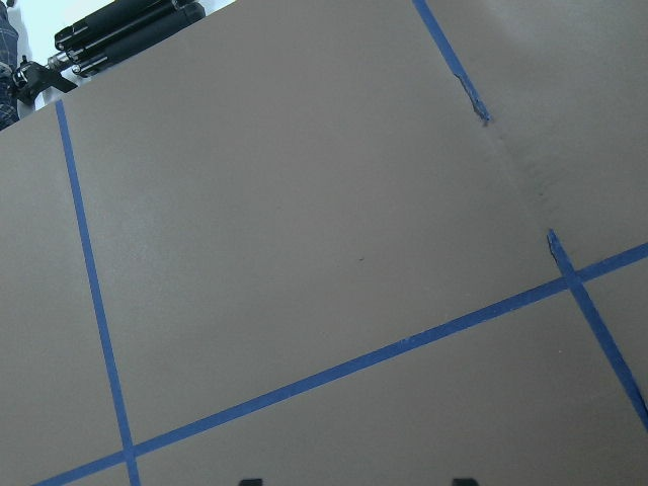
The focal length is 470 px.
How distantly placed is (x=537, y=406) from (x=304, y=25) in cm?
40.7

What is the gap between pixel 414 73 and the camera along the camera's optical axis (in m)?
0.43

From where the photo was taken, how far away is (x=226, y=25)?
0.51 m

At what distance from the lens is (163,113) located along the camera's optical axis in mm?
502

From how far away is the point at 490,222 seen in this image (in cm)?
38.6

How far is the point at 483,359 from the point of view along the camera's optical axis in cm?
36.4

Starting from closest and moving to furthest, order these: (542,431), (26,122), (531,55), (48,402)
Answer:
(542,431) → (531,55) → (48,402) → (26,122)

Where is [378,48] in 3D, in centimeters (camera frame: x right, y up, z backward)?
(5.1, 18.9, -45.0)

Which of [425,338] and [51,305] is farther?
[51,305]

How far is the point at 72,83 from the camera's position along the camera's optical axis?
2.123ft

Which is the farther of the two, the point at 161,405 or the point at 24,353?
the point at 24,353

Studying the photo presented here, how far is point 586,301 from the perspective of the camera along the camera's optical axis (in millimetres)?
354

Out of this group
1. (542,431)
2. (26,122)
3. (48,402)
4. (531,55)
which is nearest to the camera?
(542,431)

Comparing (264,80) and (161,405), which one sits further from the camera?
(264,80)

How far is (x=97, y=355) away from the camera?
18.02 inches

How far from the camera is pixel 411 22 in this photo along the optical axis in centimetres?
44.6

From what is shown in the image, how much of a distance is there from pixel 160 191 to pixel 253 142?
110 millimetres

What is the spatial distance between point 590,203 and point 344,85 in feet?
0.78

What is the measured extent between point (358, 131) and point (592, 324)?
25.0 centimetres

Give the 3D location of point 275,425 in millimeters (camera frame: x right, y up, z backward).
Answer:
(-41, -151, -396)

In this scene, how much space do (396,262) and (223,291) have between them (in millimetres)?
162

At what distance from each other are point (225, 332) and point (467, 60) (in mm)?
328

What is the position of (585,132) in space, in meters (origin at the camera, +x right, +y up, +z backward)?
(0.212, 0.092, -0.381)
